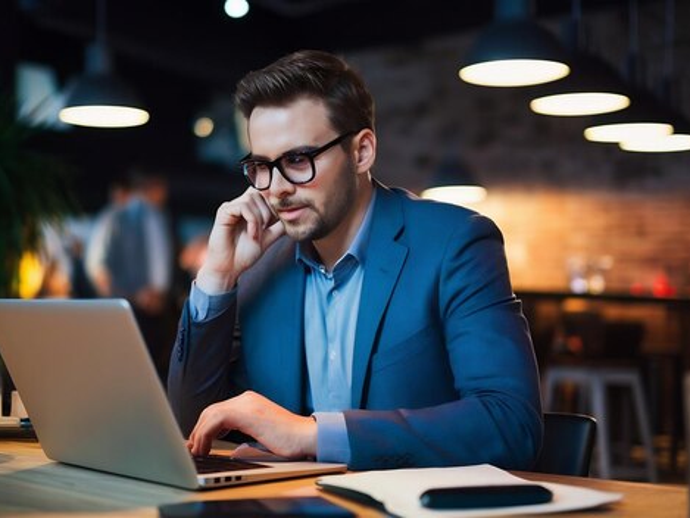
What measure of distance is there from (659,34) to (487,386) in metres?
8.47

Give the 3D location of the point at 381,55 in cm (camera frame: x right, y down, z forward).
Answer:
(39, -219, 1131)

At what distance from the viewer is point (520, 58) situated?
4128 millimetres

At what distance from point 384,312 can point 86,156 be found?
856cm

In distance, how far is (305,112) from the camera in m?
1.97

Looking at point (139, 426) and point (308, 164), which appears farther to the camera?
point (308, 164)

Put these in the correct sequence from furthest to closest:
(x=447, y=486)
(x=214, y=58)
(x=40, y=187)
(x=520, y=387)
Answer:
(x=214, y=58), (x=40, y=187), (x=520, y=387), (x=447, y=486)

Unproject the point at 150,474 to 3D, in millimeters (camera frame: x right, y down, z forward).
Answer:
(-261, 290, 1407)

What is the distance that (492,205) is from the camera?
10.4 m

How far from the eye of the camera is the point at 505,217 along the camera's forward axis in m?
10.3

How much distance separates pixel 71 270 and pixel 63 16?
10.3ft

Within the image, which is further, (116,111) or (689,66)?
(689,66)

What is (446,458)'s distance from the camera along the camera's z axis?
1.58 metres

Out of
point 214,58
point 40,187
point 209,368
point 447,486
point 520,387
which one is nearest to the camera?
point 447,486

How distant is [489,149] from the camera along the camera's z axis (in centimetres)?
1048

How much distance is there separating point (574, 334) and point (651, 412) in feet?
3.52

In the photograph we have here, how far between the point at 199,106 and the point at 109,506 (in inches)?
405

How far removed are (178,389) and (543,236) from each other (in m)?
8.37

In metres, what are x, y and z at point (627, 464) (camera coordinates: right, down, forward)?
(1.77, 1.28, 6.64)

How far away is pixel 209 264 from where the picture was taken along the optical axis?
2073 millimetres

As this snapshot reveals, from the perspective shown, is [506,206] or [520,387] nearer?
[520,387]

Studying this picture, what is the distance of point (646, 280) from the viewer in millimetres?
9492

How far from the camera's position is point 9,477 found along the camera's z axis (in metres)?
1.48
